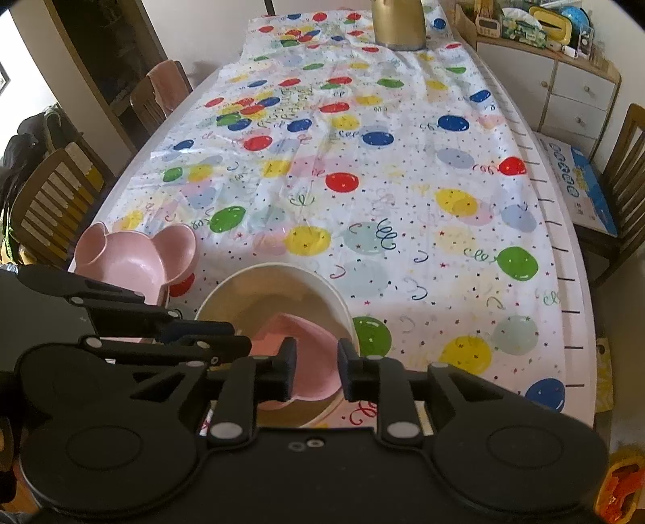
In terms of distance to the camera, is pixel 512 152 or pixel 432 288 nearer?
pixel 432 288

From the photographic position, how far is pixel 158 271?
0.306m

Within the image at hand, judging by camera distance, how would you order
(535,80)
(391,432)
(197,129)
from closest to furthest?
1. (391,432)
2. (197,129)
3. (535,80)

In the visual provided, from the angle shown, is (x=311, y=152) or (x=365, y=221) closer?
(x=365, y=221)

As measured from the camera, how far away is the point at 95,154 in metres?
1.569

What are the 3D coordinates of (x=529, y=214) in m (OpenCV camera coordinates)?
(0.253, -0.072, 0.287)

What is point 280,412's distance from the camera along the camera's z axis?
18.9 centimetres

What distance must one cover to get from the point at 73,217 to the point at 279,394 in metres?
1.502

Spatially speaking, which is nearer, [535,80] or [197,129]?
[197,129]

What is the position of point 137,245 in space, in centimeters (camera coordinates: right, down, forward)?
(-21.9, -3.6, 32.1)

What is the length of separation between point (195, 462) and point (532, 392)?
27.5 cm

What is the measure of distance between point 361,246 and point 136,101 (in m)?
1.103

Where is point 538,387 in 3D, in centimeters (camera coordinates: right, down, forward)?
(19.9, 10.2, 20.1)

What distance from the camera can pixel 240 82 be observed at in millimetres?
640

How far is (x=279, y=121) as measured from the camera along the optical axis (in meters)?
0.479

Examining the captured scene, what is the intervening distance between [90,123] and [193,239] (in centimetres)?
223.0

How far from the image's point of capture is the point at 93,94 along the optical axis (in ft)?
4.817

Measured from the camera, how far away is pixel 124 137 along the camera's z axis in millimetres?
1899

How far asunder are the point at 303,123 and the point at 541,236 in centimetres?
39.9

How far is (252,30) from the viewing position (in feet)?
2.489

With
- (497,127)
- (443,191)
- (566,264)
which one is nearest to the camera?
(566,264)

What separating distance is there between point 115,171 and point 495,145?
2.436m

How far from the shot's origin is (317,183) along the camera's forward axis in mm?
375
